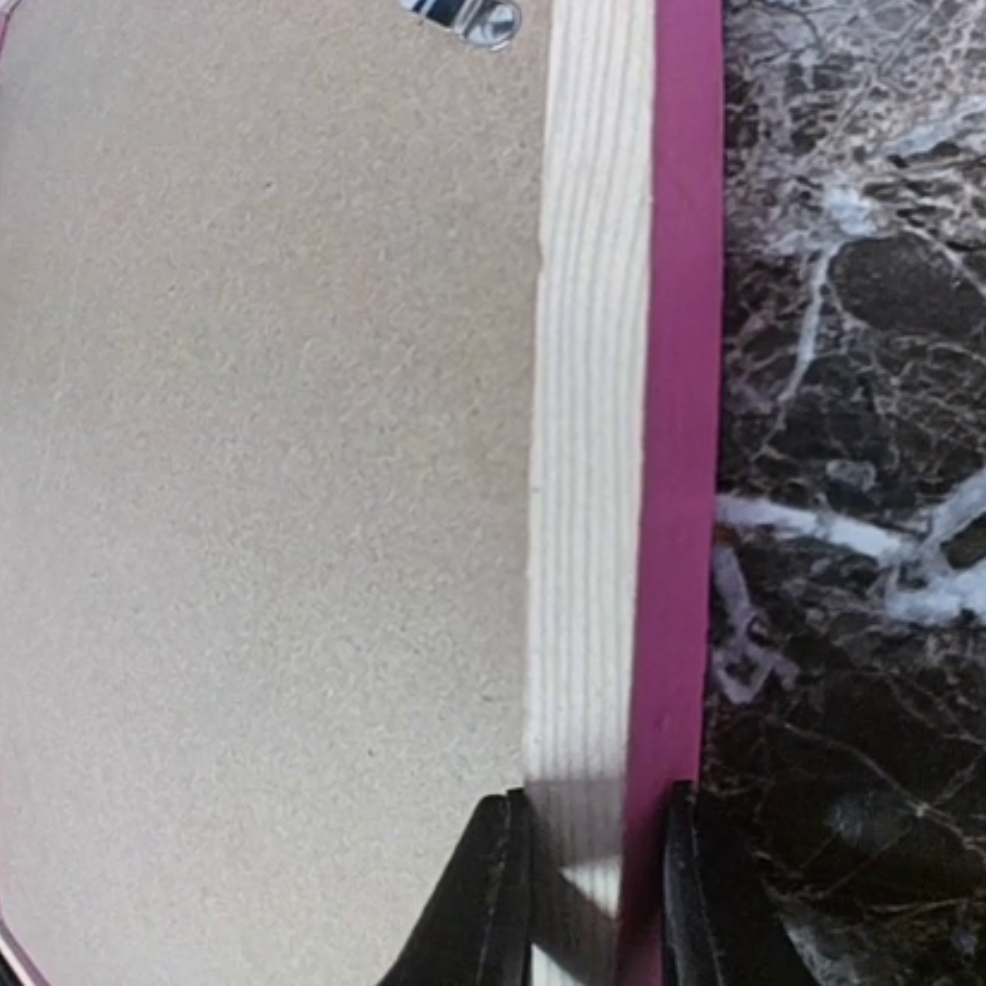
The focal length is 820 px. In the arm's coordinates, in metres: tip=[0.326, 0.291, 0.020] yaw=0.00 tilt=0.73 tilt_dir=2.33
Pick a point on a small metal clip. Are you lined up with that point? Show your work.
Small metal clip: at (482, 17)
Where the gripper would land if lowered straight down: (599, 829)
Offset right in the picture ≈ -0.022 m
Offset up in the picture ≈ 0.113 m
Picture right, in the arm's axes = (cos(yaw), sin(yaw)) = (cos(0.00), sin(0.00)) = (1.000, 0.000)
Picture up, in the arm's axes = (-sin(yaw), cos(yaw)) = (0.000, 1.000)
Move = offset right × picture right + offset up × picture up = -0.022 × (1.000, 0.000) + 0.113 × (0.000, 1.000) = (-0.022, 0.113) m
Goal = tip + move = (0.326, 0.291) + (-0.022, 0.113) = (0.304, 0.404) m
Length of the move = √((-0.022)² + 0.113²) = 0.115 m
Lined up (within 0.02 m)? 0.115 ≥ 0.02, so no
